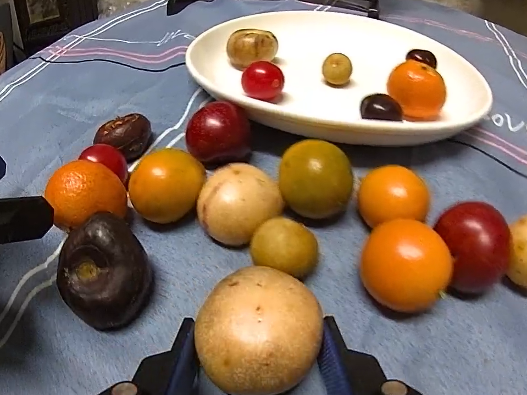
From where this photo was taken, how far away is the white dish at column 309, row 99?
23.8 centimetres
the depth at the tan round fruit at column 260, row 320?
9.9 centimetres
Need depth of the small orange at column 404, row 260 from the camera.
12.0 centimetres
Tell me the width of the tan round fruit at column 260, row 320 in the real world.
4.0 centimetres
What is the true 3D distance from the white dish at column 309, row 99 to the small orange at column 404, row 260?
16.5 centimetres
